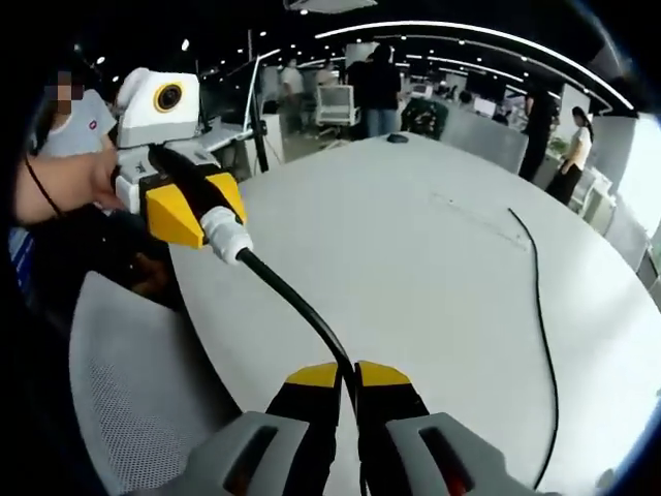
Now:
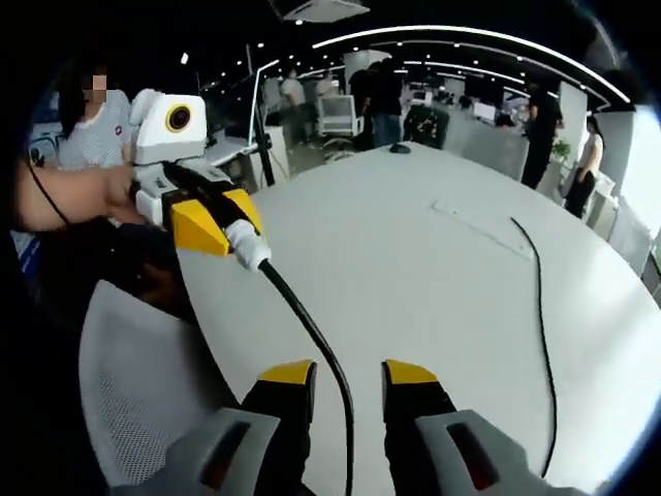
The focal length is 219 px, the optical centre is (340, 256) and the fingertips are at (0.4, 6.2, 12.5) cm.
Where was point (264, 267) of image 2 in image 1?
[245, 258]
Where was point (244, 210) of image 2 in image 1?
[226, 196]
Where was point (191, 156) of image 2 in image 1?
[179, 138]
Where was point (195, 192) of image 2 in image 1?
[176, 177]
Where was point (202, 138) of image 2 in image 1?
[193, 121]
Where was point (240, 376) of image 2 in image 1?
[231, 370]
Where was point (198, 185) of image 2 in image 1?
[181, 169]
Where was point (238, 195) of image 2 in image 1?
[222, 179]
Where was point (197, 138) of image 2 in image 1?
[187, 120]
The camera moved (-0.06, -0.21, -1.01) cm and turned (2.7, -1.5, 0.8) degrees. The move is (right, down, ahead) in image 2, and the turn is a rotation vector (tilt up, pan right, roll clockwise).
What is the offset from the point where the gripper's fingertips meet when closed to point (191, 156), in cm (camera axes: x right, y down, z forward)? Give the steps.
Match in image 1: (179, 138)
Lens distortion: too large to triangulate
Depth by eye ≈ 15.6 cm
Right of the camera ≈ -14.1 cm
Down from the camera ≈ -9.5 cm
Offset = (right, down, depth) - fingertips = (-14.1, -9.5, 15.6) - (0.4, 6.2, 12.5) = (-14.5, -15.7, 3.1) cm
Between the fingers? no
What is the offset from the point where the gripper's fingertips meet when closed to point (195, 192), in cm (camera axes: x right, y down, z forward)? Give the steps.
Match in image 1: (176, 177)
Lens distortion: too large to triangulate
Depth by eye ≈ 13.6 cm
Right of the camera ≈ -11.1 cm
Down from the camera ≈ -4.9 cm
Offset = (right, down, depth) - fingertips = (-11.1, -4.9, 13.6) - (0.4, 6.2, 12.5) = (-11.5, -11.1, 1.1) cm
Between the fingers? no
